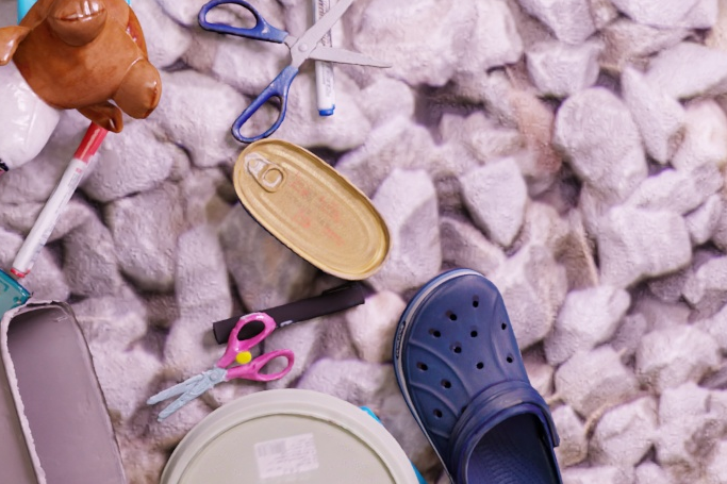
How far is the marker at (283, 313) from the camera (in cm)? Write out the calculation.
Edges: (213, 336), (370, 289)
Actual size parallel to the image plane ≈ 14.0 cm
Size in the image = sqrt((370 - 213)^2 + (336 - 289)^2) = 164 px
Focal length ≈ 980 px
Distance from the camera = focal length * actual size / size in the image = 980 * 14.0 / 164 = 83.7 cm
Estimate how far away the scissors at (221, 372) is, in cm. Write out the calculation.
Edges: (146, 404), (293, 352)
Actual size parallel to the image plane ≈ 13.3 cm
Size in the image = sqrt((293 - 146)^2 + (404 - 352)^2) = 156 px
Distance from the camera = focal length * actual size / size in the image = 980 * 13.3 / 156 = 83.6 cm
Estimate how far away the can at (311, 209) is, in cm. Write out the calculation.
Edges: (240, 152), (381, 267)
Actual size parallel to the image plane ≈ 15.2 cm
Size in the image = sqrt((381 - 240)^2 + (267 - 152)^2) = 182 px
Distance from the camera = focal length * actual size / size in the image = 980 * 15.2 / 182 = 81.8 cm
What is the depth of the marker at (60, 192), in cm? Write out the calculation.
Edges: (100, 127), (14, 277)
Actual size parallel to the image plane ≈ 14.5 cm
Size in the image = sqrt((100 - 14)^2 + (277 - 127)^2) = 173 px
Distance from the camera = focal length * actual size / size in the image = 980 * 14.5 / 173 = 82.1 cm
